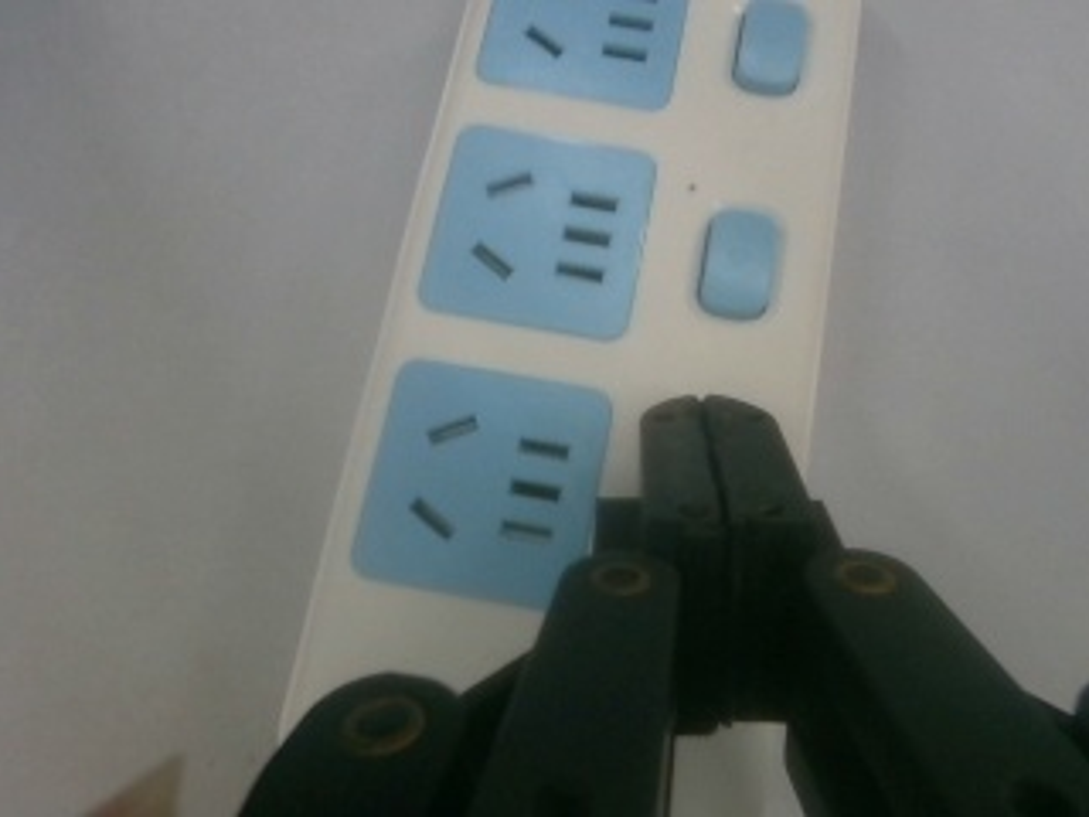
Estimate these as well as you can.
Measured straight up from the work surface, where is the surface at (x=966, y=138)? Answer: ~0.000 meters
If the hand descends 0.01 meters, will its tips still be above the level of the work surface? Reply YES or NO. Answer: YES
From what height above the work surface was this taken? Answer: ~0.143 meters
